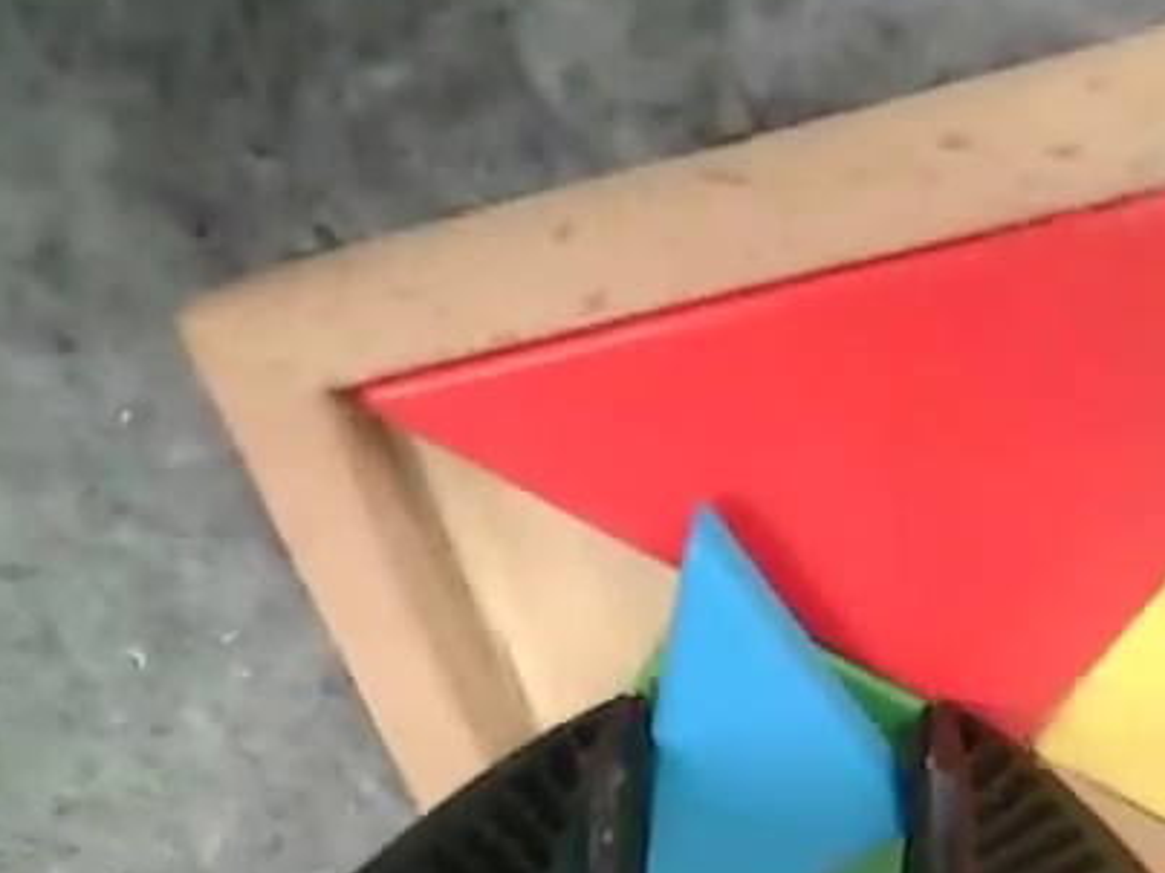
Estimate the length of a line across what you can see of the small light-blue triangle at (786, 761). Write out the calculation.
Physical size ≈ 2.2 cm
Edge pixels: (654, 739), (894, 780)
Apparent size = √((894 − 654)² + (780 − 739)²) = 243 px
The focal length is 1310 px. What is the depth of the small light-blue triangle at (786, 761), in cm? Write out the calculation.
Distance from the camera = focal length × physical size ÷ apparent size = 1310 × 2.2 ÷ 243 = 11.9 cm
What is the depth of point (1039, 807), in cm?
10.7
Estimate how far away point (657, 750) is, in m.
0.12
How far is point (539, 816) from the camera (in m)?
0.11
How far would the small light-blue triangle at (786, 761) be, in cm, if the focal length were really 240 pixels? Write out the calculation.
Distance from the camera = focal length × physical size ÷ apparent size = 240 × 2.2 ÷ 243 = 2.2 cm
